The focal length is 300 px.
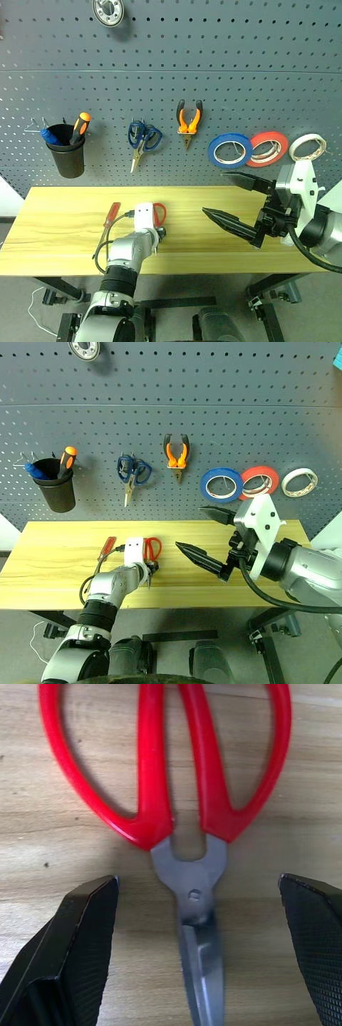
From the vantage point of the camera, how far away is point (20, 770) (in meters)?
0.10

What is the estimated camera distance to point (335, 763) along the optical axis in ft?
0.41

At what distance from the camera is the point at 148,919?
10.7 centimetres

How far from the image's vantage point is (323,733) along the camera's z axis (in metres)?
0.12

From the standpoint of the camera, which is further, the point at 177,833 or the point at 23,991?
the point at 177,833

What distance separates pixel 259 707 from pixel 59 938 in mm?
114

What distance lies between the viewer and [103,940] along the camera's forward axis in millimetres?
85

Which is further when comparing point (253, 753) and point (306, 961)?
point (253, 753)

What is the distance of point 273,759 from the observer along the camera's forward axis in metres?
0.12

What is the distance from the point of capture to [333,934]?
0.07 meters

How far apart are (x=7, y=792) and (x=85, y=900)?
5.4 centimetres

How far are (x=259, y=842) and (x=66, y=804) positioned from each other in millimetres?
73

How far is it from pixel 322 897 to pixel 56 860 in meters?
0.08

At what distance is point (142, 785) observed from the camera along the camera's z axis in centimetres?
10.6

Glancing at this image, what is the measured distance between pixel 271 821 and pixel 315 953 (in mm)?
56

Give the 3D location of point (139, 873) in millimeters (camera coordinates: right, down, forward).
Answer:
(-12, 7, 109)

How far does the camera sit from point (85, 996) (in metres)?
0.07

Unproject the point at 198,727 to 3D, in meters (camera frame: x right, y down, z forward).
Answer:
(0.010, -0.047, 0.110)

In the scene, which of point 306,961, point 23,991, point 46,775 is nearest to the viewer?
point 23,991

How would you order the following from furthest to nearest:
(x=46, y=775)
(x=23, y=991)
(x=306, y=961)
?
(x=46, y=775) > (x=306, y=961) > (x=23, y=991)

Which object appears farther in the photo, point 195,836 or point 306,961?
point 195,836

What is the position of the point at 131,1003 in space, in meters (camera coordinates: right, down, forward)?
(-0.014, 0.052, 0.104)

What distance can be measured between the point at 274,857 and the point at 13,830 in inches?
3.78
